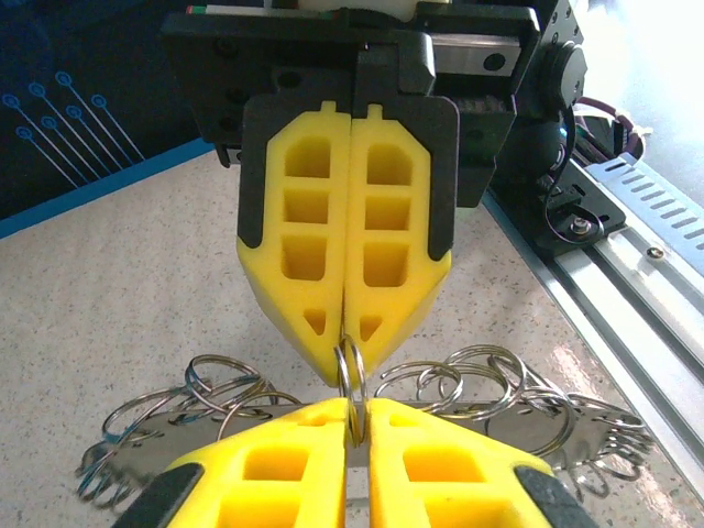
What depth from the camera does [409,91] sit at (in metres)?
0.103

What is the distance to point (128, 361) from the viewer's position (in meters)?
0.377

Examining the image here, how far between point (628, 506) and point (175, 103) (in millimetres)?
631

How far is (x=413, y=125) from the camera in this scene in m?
0.102

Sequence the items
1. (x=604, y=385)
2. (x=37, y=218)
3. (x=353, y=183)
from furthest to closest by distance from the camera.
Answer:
(x=37, y=218) > (x=604, y=385) > (x=353, y=183)

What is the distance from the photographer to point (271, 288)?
0.097m

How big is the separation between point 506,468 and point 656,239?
31.5 cm

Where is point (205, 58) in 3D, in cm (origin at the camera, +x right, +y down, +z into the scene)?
(-3.9, -5.4, 11.3)

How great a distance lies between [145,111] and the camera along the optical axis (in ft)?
1.902

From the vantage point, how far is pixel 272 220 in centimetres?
9.9

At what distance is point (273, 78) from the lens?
11.1cm

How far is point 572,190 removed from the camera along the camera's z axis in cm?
33.6

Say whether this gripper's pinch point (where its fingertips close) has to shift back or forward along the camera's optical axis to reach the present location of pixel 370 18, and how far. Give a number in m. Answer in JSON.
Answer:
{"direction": "forward", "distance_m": 0.021}

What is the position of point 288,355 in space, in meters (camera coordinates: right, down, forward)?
(-0.049, 0.072, 0.334)

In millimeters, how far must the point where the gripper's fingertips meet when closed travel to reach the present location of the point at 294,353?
248

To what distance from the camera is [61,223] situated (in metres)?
0.564

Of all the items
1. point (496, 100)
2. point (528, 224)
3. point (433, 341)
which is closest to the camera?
point (496, 100)

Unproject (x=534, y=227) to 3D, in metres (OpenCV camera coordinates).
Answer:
(0.141, -0.028, 0.331)

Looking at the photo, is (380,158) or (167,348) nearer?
(380,158)

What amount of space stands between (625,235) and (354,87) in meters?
0.293

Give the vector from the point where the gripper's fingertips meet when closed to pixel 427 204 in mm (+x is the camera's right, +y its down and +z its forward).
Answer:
(16, -48, 7)

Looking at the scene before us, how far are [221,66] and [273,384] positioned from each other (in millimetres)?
253

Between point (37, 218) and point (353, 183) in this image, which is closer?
point (353, 183)

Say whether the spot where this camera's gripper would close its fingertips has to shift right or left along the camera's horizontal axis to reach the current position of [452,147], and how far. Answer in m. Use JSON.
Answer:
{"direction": "right", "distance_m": 0.023}

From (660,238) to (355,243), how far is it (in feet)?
0.995

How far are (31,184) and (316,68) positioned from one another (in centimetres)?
68.3

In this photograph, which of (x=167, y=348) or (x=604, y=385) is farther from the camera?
(x=167, y=348)
